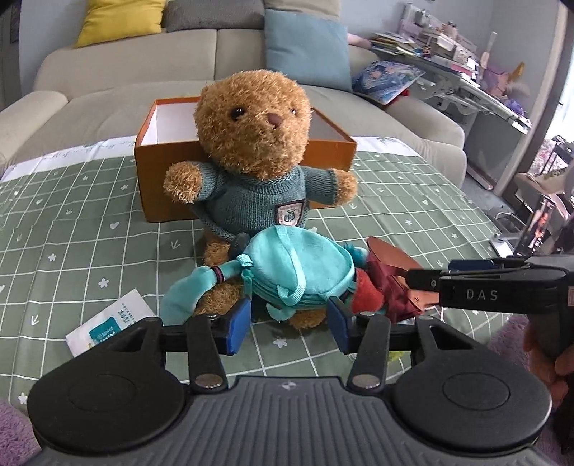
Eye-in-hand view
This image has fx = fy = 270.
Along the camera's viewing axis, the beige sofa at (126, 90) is 0.809 m out.
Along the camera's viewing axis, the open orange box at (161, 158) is 0.272 m out.
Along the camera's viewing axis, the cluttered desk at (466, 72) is 0.918 m out.
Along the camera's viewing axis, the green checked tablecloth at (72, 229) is 0.295 m out.
